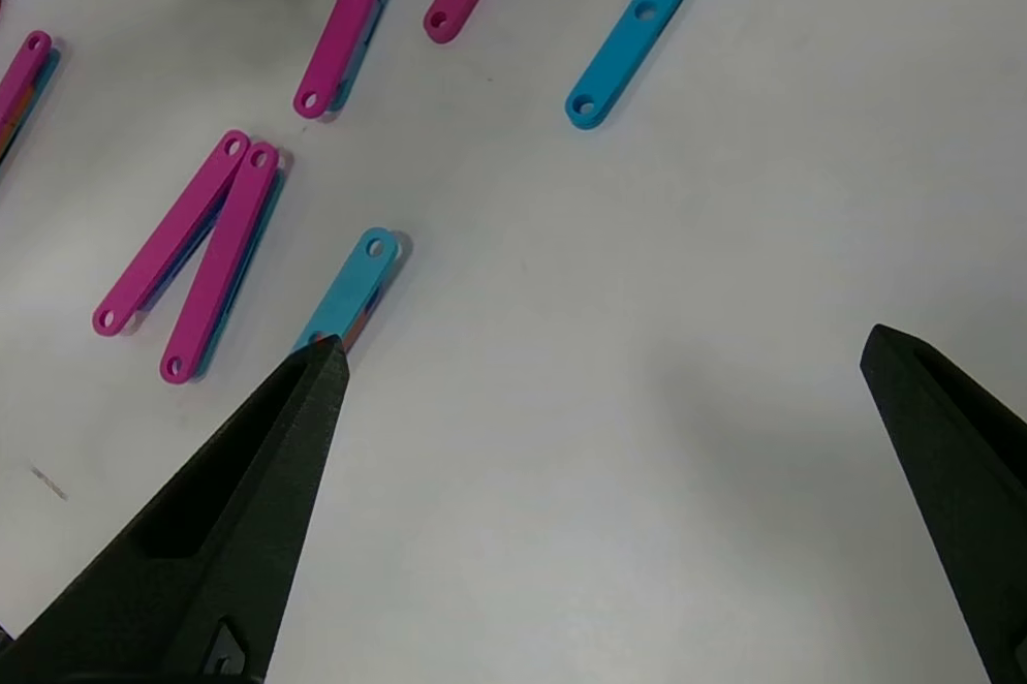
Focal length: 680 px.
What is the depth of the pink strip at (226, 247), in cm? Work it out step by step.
True span ≈ 12.8 cm
Opposite edges: (173, 383), (268, 144)
Span in pixels = √((268 - 173)² + (383 - 144)²) = 257 px
Distance = focal length · true span / span in pixels = 680 · 12.8 / 257 = 33.9 cm
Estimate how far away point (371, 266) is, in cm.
30.6
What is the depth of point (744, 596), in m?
0.245
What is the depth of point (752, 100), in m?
0.282
